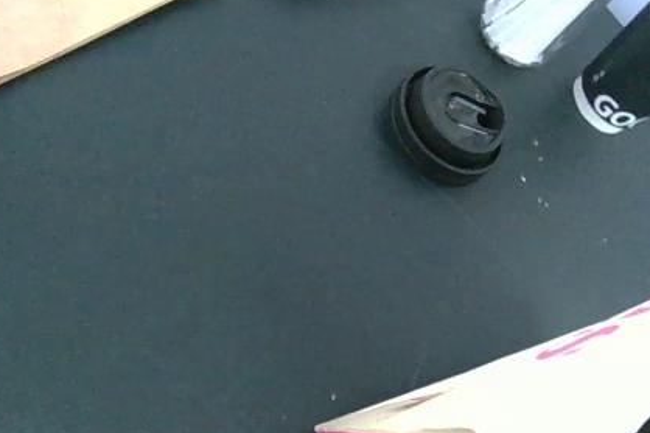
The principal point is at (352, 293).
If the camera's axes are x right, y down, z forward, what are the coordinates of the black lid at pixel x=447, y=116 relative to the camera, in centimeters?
(6.3, -11.8, 41.2)

